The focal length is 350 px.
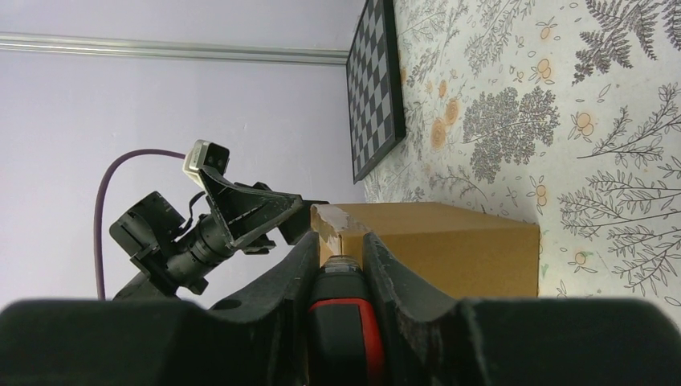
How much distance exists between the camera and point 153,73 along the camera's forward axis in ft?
2.82

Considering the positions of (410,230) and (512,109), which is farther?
(512,109)

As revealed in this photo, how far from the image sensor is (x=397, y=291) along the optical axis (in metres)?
0.08

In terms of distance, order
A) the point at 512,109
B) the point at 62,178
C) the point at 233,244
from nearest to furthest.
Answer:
1. the point at 512,109
2. the point at 233,244
3. the point at 62,178

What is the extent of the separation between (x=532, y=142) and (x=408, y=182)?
26.5cm

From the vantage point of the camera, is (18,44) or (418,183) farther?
(18,44)

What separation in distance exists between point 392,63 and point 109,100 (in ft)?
2.30

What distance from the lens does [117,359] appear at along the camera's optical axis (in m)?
0.03

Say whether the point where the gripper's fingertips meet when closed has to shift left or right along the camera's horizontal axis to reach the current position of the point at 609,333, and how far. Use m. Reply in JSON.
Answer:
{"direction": "right", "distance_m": 0.025}

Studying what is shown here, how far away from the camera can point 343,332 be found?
0.274 feet

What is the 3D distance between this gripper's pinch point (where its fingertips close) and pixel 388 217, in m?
0.18

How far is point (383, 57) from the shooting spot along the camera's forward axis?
577 millimetres

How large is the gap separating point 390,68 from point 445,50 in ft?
0.50

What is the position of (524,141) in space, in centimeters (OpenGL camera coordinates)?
(15.1, 4.6, -28.9)

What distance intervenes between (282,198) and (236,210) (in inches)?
2.16

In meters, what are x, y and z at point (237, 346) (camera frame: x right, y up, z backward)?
(-0.015, -0.021, -0.048)

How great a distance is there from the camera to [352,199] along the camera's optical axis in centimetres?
89.6

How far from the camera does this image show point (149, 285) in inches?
16.01

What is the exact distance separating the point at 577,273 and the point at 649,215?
64 millimetres

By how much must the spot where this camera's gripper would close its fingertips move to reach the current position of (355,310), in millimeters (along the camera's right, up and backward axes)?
(4, -11, 61)

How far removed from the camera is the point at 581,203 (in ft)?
0.77

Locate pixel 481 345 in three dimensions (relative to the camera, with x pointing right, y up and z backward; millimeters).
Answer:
(14, -15, -35)

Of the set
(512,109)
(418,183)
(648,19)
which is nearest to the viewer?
(648,19)

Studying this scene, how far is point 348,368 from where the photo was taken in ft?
0.26

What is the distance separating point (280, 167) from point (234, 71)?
281mm

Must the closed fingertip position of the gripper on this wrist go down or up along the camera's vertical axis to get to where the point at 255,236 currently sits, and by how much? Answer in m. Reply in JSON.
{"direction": "down", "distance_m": 0.023}

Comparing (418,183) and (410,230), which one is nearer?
(410,230)
